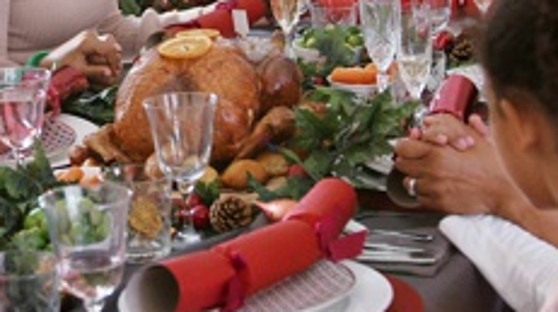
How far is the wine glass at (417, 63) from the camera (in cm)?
209.0
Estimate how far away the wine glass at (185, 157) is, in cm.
167.7
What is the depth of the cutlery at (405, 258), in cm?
160.7
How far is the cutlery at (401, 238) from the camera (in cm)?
167.3
